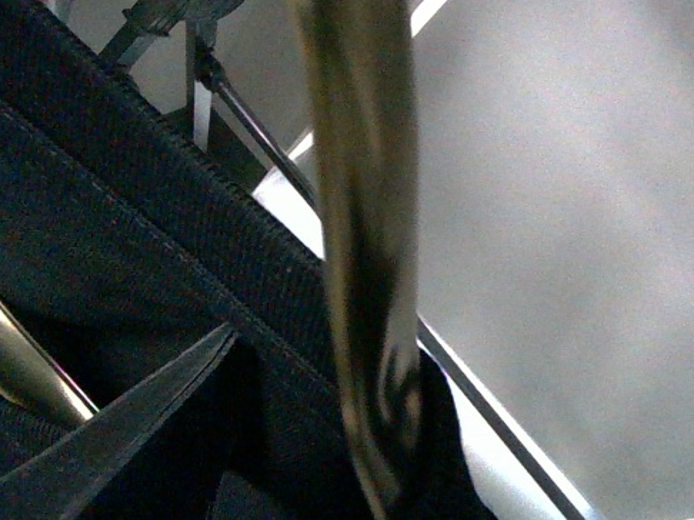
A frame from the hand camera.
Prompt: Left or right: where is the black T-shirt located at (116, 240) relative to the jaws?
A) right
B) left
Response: B

